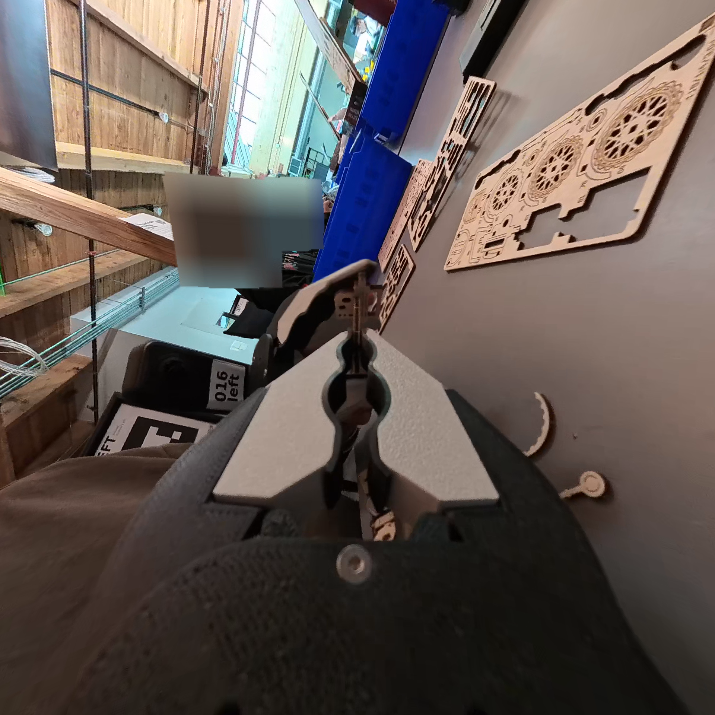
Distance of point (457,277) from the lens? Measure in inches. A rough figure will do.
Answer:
10
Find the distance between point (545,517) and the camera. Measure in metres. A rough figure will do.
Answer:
0.06
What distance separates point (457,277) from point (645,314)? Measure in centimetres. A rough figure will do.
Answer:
16
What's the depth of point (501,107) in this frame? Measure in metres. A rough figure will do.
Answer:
0.27
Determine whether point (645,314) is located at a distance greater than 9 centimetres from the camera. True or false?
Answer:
True
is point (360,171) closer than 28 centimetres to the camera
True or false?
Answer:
False
